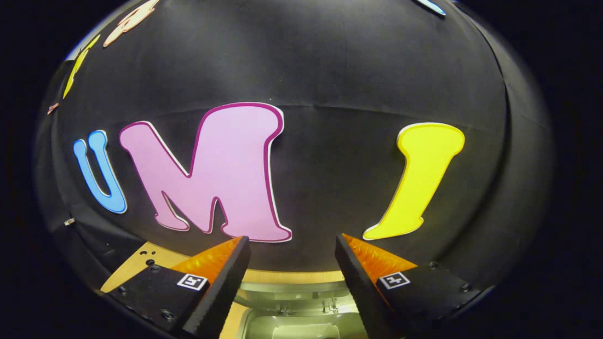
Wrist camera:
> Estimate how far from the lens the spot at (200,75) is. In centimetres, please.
approximately 18.3 cm
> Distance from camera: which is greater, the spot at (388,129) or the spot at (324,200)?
the spot at (324,200)
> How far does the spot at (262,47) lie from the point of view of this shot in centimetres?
approximately 17.4 cm
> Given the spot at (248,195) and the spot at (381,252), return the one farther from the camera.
the spot at (248,195)
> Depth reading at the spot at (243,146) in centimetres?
approximately 23.3 cm
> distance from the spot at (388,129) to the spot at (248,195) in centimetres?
approximately 24.4 cm
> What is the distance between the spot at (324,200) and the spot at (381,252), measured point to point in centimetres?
approximately 18.0 cm
